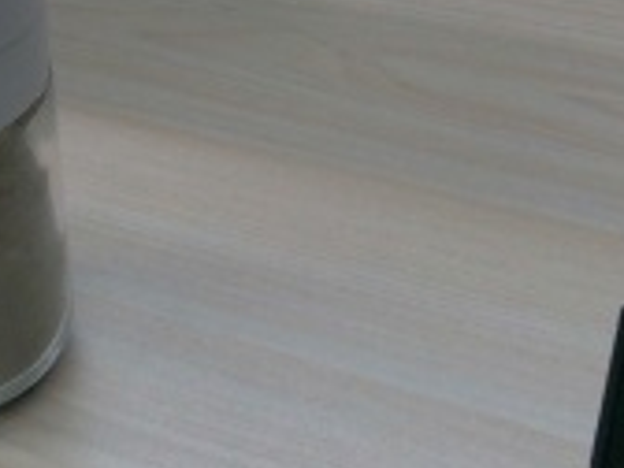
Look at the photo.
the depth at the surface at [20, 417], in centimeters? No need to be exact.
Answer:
18 centimeters
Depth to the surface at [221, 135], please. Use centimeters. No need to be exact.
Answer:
26 centimeters
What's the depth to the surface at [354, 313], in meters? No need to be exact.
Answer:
0.22 meters
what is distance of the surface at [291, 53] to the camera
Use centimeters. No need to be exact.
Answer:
31 centimeters
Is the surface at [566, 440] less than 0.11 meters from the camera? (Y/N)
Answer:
N
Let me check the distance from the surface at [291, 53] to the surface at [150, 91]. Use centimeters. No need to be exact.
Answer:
6 centimeters
